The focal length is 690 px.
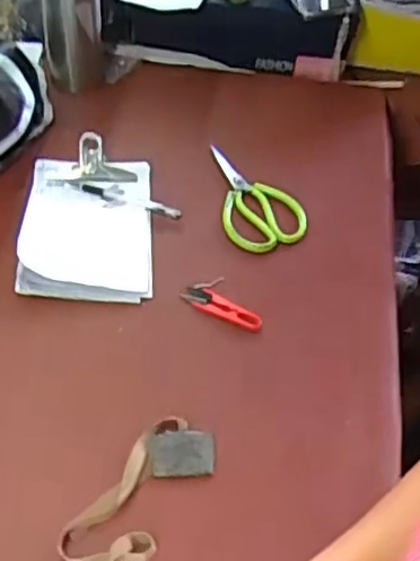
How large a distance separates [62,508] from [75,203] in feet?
1.273

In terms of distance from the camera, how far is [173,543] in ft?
2.116

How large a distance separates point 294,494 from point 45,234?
42.1 cm

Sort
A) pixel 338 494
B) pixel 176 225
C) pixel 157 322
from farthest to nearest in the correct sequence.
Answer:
pixel 176 225 > pixel 157 322 > pixel 338 494

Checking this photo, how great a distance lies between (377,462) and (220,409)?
177 mm

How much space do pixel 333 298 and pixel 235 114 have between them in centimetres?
31.6

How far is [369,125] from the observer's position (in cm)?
102.2

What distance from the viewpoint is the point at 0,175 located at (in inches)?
36.79

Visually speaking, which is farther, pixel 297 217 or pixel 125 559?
pixel 297 217

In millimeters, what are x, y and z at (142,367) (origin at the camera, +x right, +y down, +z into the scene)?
(-74, 96, 757)

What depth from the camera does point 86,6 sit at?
0.929 metres

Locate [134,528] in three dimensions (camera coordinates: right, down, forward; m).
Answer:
(-0.072, 0.238, 0.643)

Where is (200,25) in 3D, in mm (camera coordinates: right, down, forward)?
(-14, -341, 980)

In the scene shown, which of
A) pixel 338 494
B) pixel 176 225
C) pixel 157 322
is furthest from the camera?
pixel 176 225

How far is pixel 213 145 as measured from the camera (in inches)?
37.26

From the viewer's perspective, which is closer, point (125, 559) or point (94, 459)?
point (125, 559)

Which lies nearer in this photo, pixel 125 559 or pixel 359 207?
pixel 125 559

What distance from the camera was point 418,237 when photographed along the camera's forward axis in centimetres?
164.0

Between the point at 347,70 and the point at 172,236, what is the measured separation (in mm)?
400

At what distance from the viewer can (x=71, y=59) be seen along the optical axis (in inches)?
40.41

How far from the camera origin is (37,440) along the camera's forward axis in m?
0.713

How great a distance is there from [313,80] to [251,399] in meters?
0.541

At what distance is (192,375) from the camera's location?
2.450ft
